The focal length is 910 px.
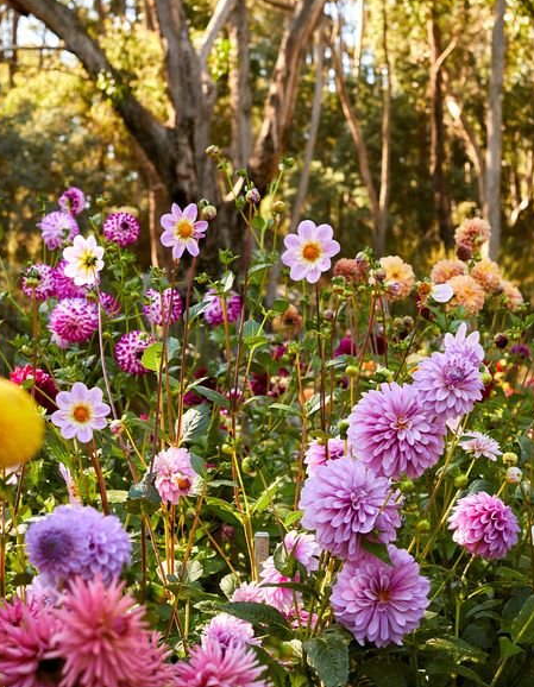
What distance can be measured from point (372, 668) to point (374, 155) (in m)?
20.7

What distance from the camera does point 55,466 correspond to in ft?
6.50

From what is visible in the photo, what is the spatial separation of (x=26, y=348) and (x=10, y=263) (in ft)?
35.0

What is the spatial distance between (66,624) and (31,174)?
42.1 feet

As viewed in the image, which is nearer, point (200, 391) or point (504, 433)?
point (200, 391)

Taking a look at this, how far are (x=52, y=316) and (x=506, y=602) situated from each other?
1044 mm

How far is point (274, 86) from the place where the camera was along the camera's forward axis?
728cm

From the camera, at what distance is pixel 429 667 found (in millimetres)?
1197

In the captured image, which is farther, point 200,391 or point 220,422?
point 220,422

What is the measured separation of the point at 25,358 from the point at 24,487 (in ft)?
0.92

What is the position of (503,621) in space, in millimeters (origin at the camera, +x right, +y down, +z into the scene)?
(354, 415, 1358)

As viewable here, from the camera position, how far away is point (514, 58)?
15975 millimetres

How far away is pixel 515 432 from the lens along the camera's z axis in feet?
7.02

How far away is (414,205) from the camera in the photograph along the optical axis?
68.2 feet

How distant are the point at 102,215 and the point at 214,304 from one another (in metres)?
0.33

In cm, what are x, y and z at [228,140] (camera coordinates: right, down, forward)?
(-79, -423, 1886)

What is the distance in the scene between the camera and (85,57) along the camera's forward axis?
7.19 m

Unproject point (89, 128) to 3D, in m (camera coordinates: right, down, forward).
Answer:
(-2.82, -3.42, 14.42)

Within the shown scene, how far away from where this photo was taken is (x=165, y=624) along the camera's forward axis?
5.07ft

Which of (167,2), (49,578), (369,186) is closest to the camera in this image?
(49,578)

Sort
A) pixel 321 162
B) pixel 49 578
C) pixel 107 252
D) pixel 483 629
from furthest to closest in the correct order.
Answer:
pixel 321 162
pixel 107 252
pixel 483 629
pixel 49 578

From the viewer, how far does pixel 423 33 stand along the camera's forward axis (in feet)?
48.6

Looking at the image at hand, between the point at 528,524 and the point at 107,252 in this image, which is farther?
the point at 107,252
